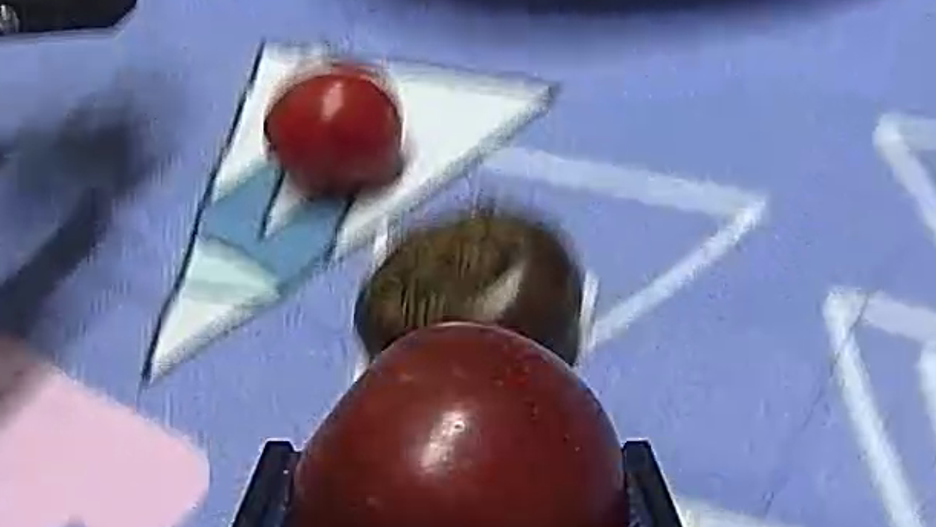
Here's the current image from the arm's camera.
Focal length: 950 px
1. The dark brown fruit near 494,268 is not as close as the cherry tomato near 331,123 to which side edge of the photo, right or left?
left
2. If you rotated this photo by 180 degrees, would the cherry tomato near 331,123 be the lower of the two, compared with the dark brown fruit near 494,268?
yes
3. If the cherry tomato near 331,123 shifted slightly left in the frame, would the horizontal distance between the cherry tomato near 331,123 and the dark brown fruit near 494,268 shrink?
no
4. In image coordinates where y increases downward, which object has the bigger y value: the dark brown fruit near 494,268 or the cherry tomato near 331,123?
the dark brown fruit
